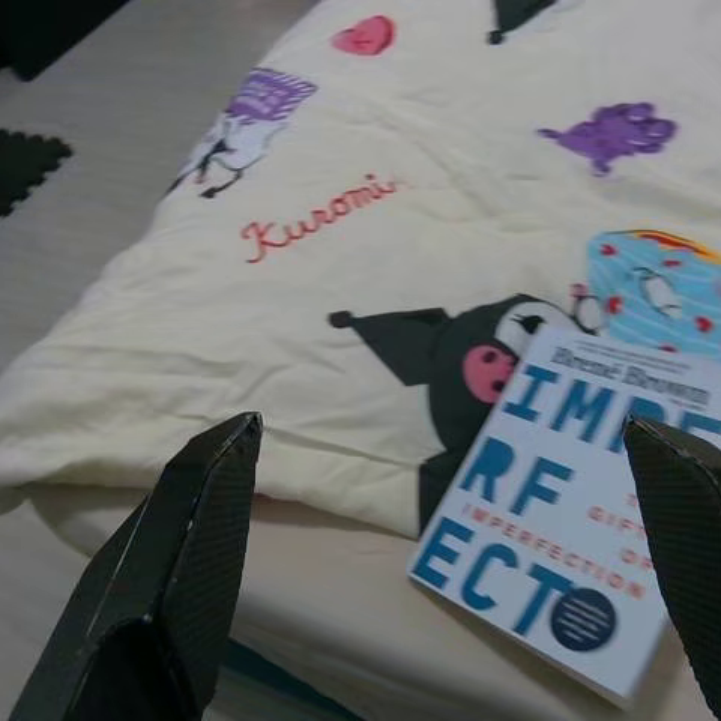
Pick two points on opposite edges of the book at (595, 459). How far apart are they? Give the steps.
Actual size: about 19.5 cm
Edges: (518, 641), (644, 347)
Apparent size = sqrt((644 - 518)^2 + (641 - 347)^2) = 320 px
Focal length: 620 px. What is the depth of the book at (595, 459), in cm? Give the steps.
Depth = focal length * actual size / apparent size = 620 * 19.5 / 320 = 37.8 cm
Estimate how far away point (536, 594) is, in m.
0.337
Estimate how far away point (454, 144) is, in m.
0.561
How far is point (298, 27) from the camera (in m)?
0.722
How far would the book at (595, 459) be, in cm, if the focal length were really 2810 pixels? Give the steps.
Depth = focal length * actual size / apparent size = 2810 * 19.5 / 320 = 171.2 cm
